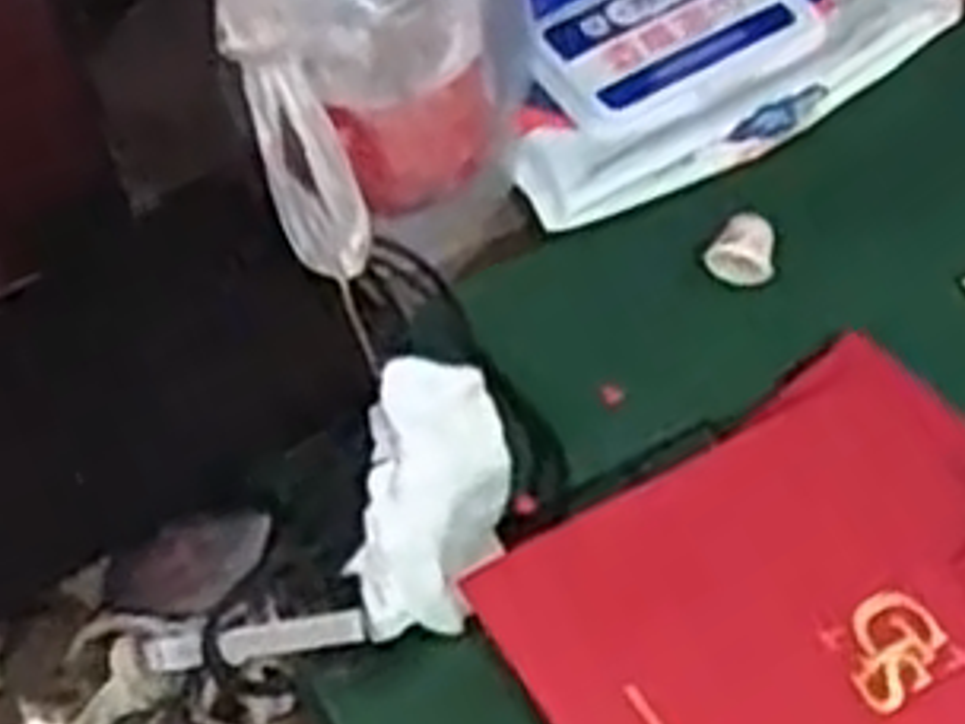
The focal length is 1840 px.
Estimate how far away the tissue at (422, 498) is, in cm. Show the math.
Edge pixels: (427, 358), (391, 641)
Real size ≈ 7.9 cm
Size in the image = √((427 − 391)² + (641 − 358)²) = 285 px
Distance = focal length × real size / size in the image = 1840 × 7.9 / 285 = 51.0 cm
